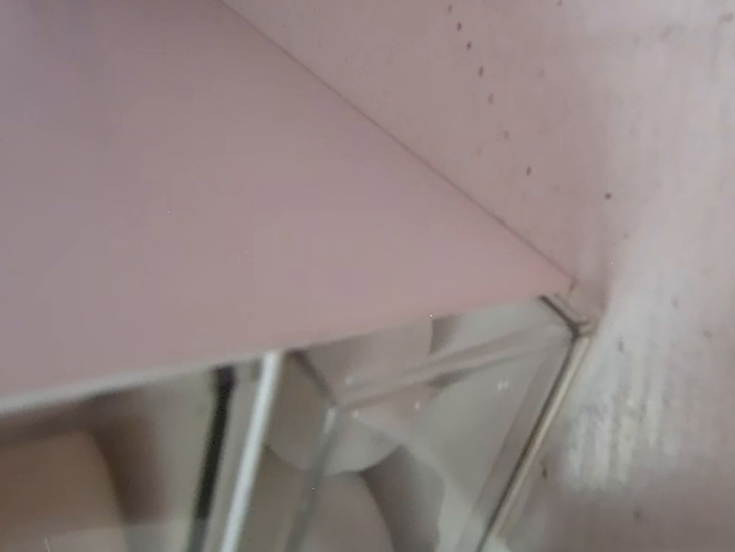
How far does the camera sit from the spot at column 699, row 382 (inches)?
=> The depth is 3.0 in.
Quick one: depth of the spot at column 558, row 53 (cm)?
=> 8.8 cm from the camera.
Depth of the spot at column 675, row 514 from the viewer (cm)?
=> The depth is 8.1 cm.
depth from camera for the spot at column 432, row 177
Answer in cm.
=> It's about 10.9 cm away.
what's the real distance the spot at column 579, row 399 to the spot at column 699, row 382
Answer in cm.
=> It's about 2.1 cm.
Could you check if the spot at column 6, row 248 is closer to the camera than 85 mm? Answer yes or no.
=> Yes
